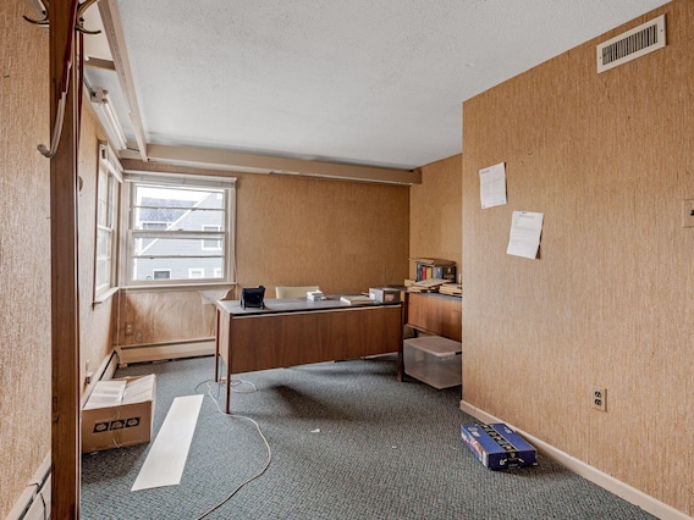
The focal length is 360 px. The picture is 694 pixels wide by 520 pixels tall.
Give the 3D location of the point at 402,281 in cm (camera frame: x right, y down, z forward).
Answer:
(85, 33, 559)

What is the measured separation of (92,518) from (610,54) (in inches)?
135

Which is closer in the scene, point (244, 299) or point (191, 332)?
point (244, 299)

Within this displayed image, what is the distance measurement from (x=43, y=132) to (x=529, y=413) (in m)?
3.12

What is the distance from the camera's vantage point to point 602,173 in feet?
6.37

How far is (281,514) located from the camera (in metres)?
1.72

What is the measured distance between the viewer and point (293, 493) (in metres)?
1.87

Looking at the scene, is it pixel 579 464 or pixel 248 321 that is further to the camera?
pixel 248 321

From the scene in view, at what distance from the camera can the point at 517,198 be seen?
7.96 ft

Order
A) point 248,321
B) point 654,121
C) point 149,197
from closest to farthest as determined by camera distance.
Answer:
1. point 654,121
2. point 248,321
3. point 149,197

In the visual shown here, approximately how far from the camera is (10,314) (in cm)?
138

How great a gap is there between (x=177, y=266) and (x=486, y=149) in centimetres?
367

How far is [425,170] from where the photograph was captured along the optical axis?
508 centimetres

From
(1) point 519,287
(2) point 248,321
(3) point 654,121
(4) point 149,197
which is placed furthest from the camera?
(4) point 149,197

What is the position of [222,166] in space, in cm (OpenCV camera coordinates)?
(-144, -109, 424)

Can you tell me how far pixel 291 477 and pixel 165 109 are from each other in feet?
9.64

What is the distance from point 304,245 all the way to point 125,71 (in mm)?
2999

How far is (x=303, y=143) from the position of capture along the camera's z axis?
3.99m

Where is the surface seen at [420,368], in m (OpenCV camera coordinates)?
(0.75, 1.09, 3.69)

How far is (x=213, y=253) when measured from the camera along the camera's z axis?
15.1ft

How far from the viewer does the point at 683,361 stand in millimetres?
1637

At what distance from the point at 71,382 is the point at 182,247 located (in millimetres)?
3779

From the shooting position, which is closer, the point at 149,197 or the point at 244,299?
the point at 244,299
